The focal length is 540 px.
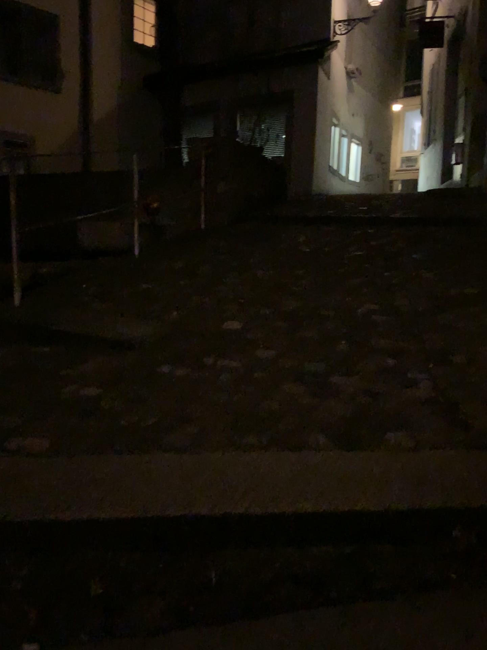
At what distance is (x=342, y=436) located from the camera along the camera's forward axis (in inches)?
68.7

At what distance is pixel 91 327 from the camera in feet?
8.89

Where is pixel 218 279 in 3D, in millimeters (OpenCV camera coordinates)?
(-156, -247, 3457)

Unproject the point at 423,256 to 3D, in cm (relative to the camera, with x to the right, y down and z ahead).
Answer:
(136, -46, 405)

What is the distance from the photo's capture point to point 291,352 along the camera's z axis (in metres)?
2.41

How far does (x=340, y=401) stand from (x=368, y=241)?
9.34 ft

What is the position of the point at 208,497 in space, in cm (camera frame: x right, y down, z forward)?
(-9, 47, 141)

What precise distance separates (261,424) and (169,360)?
667mm

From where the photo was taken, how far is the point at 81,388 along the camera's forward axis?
81.1 inches

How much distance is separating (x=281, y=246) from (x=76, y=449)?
119 inches

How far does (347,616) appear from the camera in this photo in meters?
1.14

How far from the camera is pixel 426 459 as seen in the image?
1.63 metres

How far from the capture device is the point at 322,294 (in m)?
3.19

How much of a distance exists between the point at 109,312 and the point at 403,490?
1906 mm

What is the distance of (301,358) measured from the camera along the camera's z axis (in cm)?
236

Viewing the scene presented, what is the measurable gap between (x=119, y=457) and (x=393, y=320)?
1721 millimetres

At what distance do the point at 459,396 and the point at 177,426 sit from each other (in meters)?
1.06

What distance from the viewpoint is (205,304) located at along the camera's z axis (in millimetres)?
3004
